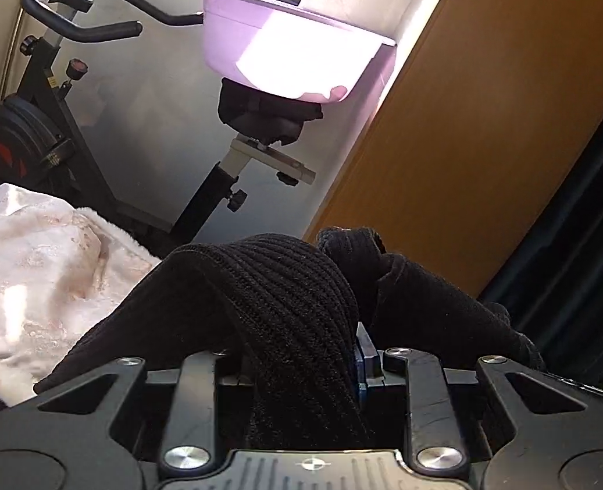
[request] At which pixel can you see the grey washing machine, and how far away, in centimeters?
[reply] not found
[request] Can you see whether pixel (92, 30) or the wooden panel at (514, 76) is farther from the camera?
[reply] pixel (92, 30)
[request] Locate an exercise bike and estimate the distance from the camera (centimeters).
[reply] (65, 124), 94.5 cm
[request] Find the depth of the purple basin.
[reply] approximately 73.4 cm
